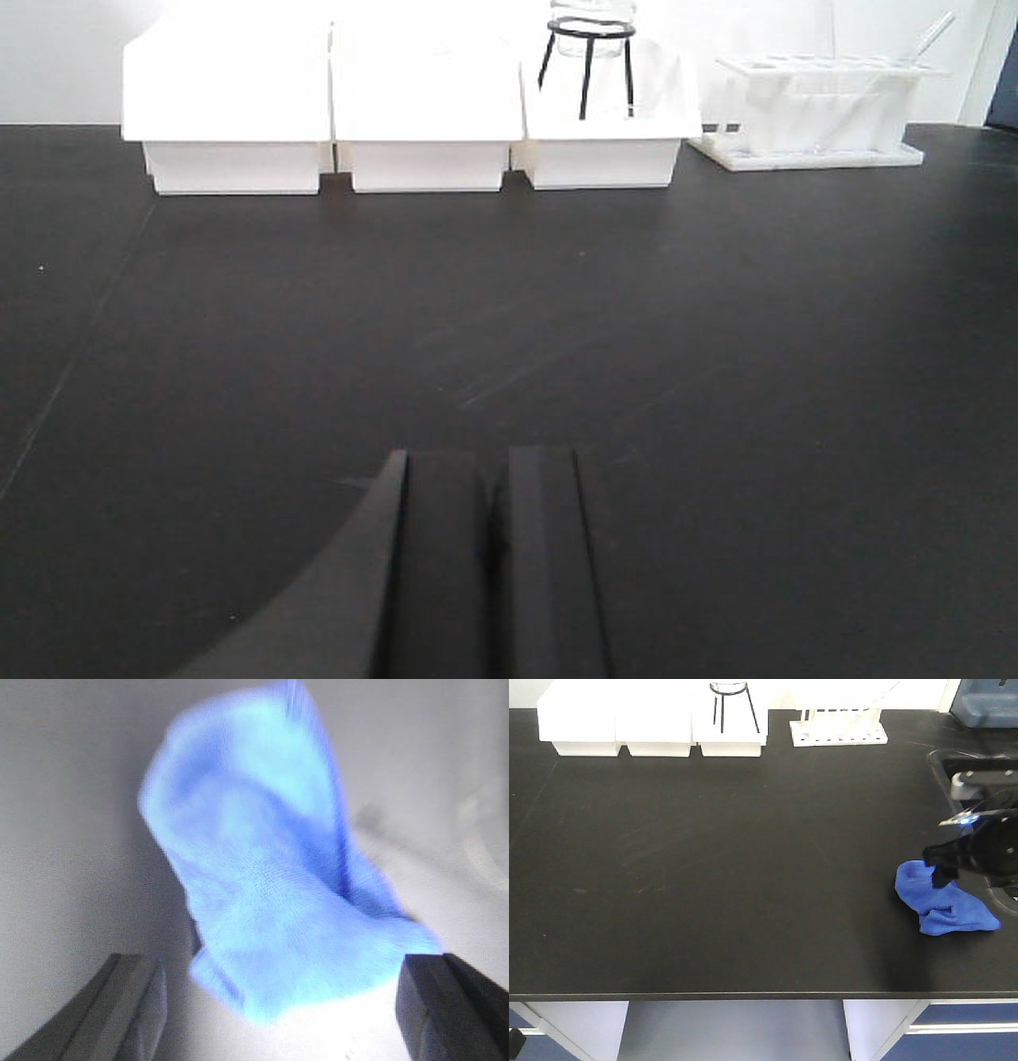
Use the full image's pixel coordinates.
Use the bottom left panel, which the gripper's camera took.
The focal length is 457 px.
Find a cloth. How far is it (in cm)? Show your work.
Location: (268, 881)
Opposite edges: (186, 712), (336, 997)
Size in the image = sqrt((336 - 186)^2 + (997 - 712)^2) = 322 px
Real size ≈ 16.0 cm
Depth = focal length * real size / size in the image = 457 * 16.0 / 322 = 22.7 cm
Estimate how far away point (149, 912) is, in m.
0.232
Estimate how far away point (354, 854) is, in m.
0.232
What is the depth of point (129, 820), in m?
0.228
